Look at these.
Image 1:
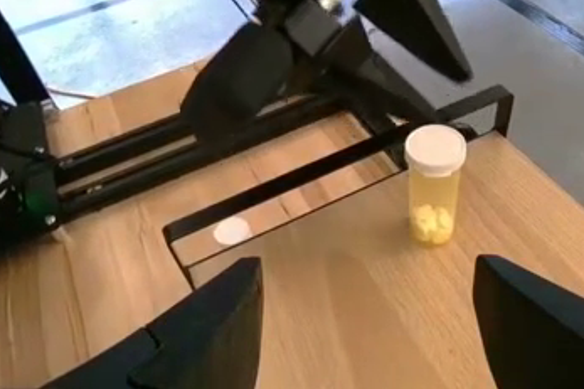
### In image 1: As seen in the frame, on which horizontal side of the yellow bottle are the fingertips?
Left.

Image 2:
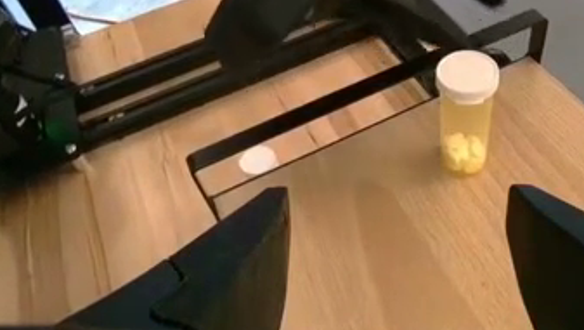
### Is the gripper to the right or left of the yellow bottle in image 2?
Left.

